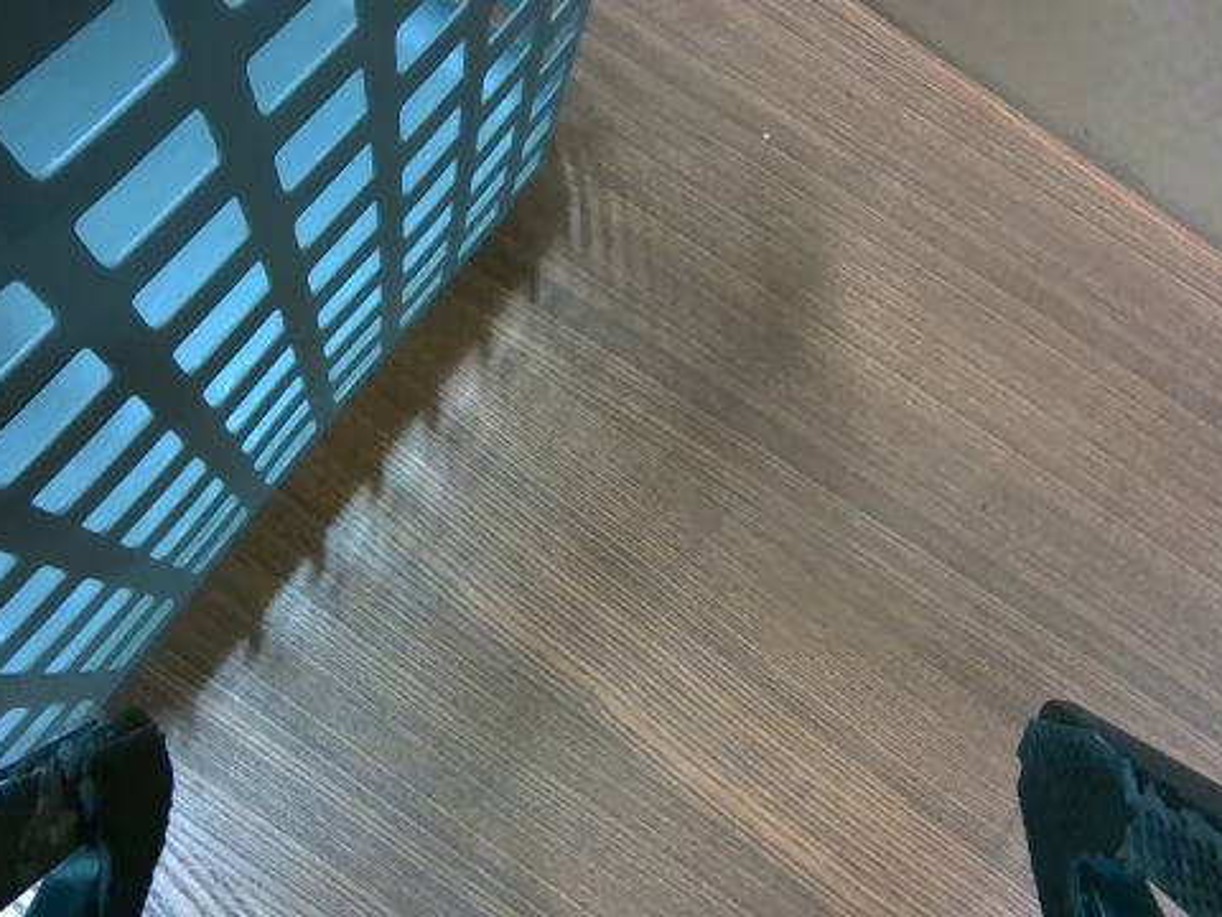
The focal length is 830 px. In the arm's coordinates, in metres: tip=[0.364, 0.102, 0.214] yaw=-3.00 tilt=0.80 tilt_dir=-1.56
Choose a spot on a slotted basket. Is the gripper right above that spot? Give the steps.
Slotted basket: pixel (166, 304)
Where the gripper would land: (519, 746)
Error right in the image ≈ -0.074 m
Error up in the image ≈ 0.075 m
Image right, in the arm's axes = (cos(yaw), sin(yaw)) = (cos(-3.00), sin(-3.00)) = (-0.990, -0.141)
Image up, in the arm's axes = (-sin(yaw), cos(yaw)) = (0.141, -0.990)
Move = error right * image right + error up * image up = -0.074 * (-0.990, -0.141) + 0.075 * (0.141, -0.990) = (0.084, -0.064) m
Target = tip + move = (0.364, 0.102) + (0.084, -0.064) = (0.448, 0.038) m
Length of the move = sqrt(0.084^2 + (-0.064)^2) = 0.106 m
Lined up (within 0.02 m)? 0.106 >= 0.02, so no
